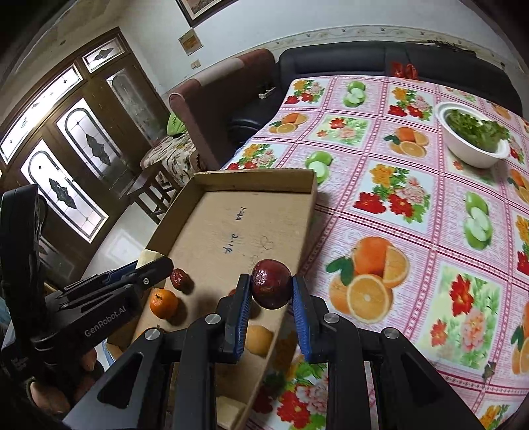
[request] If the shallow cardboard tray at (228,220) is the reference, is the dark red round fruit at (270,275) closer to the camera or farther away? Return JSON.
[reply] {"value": "closer"}
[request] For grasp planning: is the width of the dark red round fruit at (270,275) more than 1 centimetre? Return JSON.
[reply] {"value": true}
